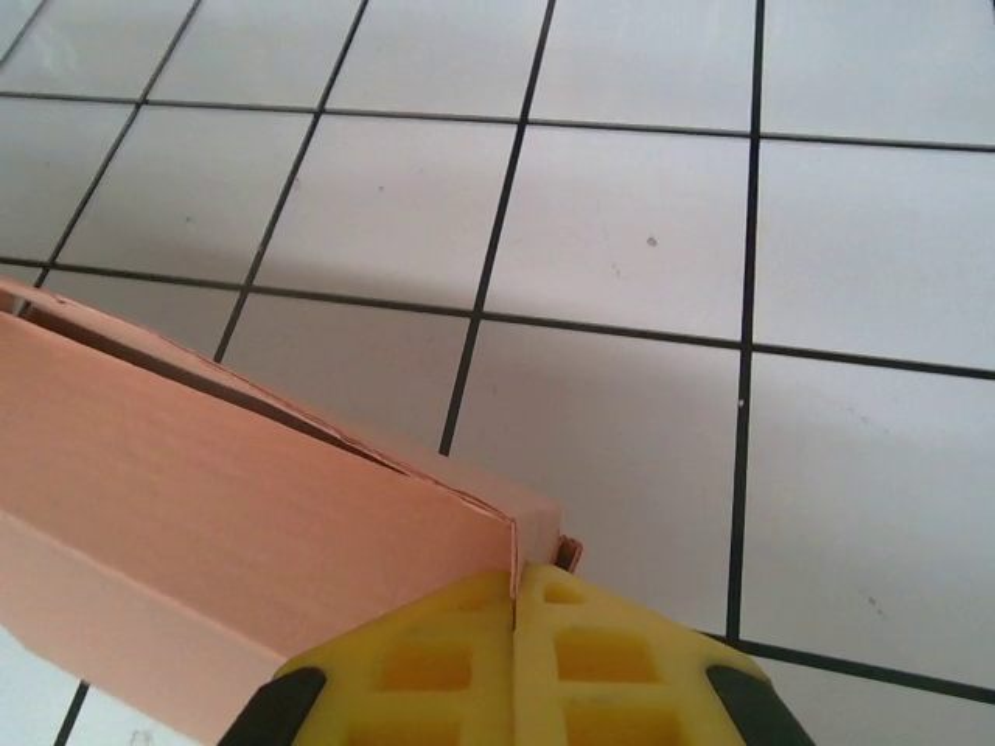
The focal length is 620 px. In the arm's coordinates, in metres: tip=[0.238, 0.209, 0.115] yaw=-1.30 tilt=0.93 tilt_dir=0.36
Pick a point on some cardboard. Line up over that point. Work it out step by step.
Cardboard: at (198, 529)
Spot straight below the gripper: (554, 645)
Error right in the picture ≈ -0.053 m
Error up in the picture ≈ 0.014 m
Picture right, in the arm's axes = (cos(yaw), sin(yaw)) = (cos(-1.30), sin(-1.30)) = (0.267, -0.964)
Picture up, in the arm's axes = (-sin(yaw), cos(yaw)) = (0.964, 0.267)
Move = error right × picture right + error up × picture up = -0.053 × (0.267, -0.964) + 0.014 × (0.964, 0.267) = (-0.001, 0.055) m
Target = tip + move = (0.238, 0.209) + (-0.001, 0.055) = (0.237, 0.264) m
Length of the move = √((-0.001)² + 0.055²) = 0.055 m
Lined up already (within 0.02 m)? 0.055 ≥ 0.02, so no
